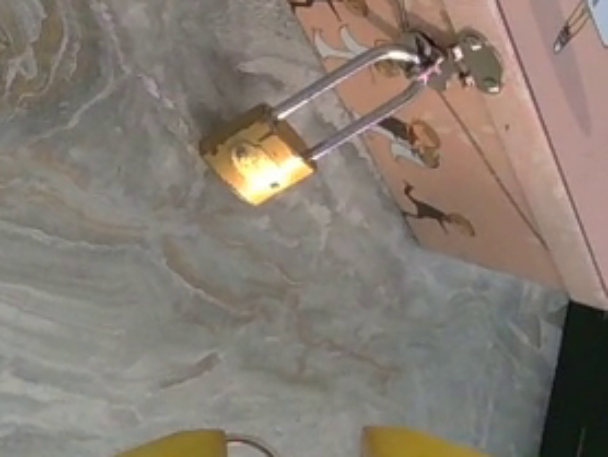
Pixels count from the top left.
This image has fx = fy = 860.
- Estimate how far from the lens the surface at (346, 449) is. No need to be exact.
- 14 in
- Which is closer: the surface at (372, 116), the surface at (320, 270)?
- the surface at (372, 116)
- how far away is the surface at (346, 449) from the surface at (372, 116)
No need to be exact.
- 6 in
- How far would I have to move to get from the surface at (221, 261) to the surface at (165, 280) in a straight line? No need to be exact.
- 1 in
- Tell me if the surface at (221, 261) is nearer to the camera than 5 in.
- no
